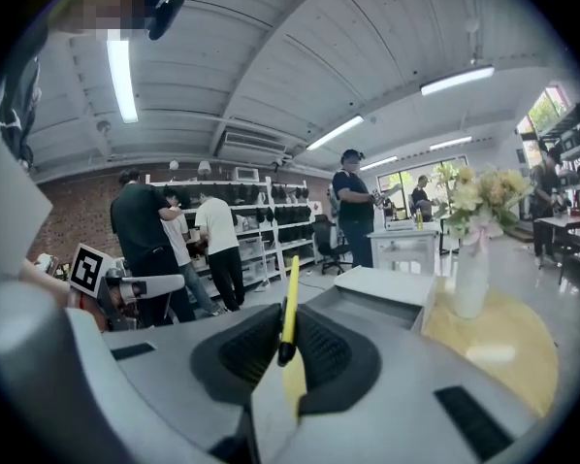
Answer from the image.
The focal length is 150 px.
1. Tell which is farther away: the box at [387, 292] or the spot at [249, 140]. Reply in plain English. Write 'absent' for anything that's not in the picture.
Comparing the spot at [249, 140] and the box at [387, 292], the more distant object is the spot at [249, 140].
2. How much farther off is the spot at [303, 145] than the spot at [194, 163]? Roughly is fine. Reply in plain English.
Behind the spot at [194, 163], at a greater camera distance, sits the spot at [303, 145], by 2 feet.
